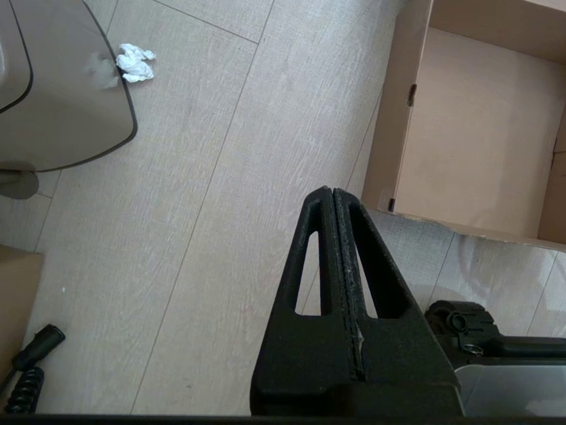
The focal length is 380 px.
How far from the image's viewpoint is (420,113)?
0.641 m

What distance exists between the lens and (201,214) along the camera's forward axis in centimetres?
62.3

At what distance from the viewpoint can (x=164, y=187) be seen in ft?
2.011

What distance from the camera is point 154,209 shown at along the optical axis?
61.4 cm

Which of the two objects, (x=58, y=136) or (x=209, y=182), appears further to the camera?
(x=209, y=182)

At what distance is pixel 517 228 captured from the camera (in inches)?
26.75

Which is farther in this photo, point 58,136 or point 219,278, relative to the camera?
point 219,278

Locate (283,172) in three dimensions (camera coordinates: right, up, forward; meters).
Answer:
(0.002, 0.065, 0.633)

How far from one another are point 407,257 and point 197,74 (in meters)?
0.461

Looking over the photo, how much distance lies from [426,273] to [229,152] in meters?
0.401

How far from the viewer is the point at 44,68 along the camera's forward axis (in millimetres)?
315

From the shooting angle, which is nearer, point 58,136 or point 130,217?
point 58,136

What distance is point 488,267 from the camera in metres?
0.683

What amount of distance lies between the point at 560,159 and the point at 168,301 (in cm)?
72.3

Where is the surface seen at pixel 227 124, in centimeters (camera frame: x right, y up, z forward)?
(-8.8, 13.9, 61.6)

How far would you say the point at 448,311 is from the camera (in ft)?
1.929

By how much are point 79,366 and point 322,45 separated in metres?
0.647

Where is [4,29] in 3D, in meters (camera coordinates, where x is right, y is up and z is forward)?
(-0.188, 0.123, 0.268)

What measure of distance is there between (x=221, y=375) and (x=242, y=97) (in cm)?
45.8

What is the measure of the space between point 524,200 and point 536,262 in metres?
0.121

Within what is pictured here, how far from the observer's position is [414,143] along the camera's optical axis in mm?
643
